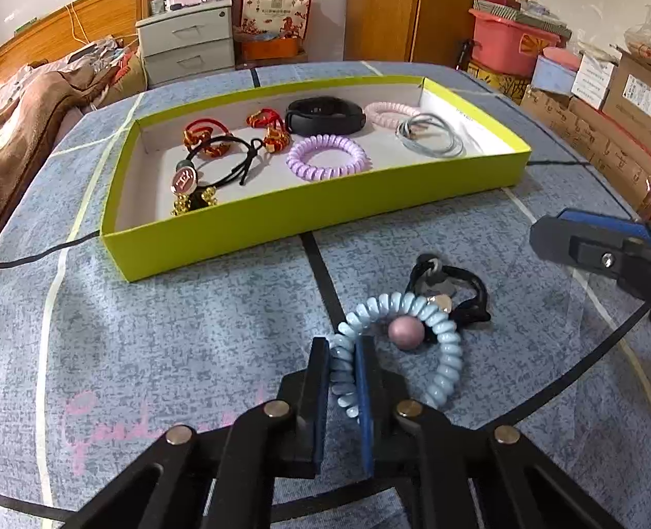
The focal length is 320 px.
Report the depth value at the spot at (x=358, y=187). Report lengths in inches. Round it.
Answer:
Approx. 6in
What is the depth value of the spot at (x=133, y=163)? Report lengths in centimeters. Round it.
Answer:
Approx. 19cm
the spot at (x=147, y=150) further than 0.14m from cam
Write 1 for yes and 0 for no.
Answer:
1
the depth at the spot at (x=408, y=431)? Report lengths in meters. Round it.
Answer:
Approx. 0.07m
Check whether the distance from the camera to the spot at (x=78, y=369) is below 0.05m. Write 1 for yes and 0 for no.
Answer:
0
